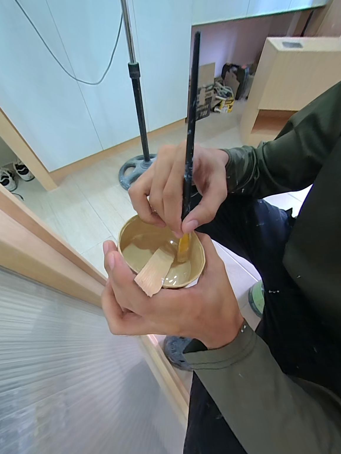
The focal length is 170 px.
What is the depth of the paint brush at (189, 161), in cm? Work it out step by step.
Opposite edges: (195, 33), (182, 262)
Actual span across the view ≈ 19.5 cm
Span in pixels = √((195 − 182)² + (262 − 33)²) = 229 px
Depth = focal length × actual span / span in pixels = 170 × 19.5 / 229 = 14.5 cm
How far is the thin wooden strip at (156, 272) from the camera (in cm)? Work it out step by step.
Opposite edges: (173, 250), (142, 290)
Actual span across the view ≈ 4.4 cm
Span in pixels = √((173 − 142)² + (290 − 250)²) = 51 px
Depth = focal length × actual span / span in pixels = 170 × 4.4 / 51 = 14.7 cm
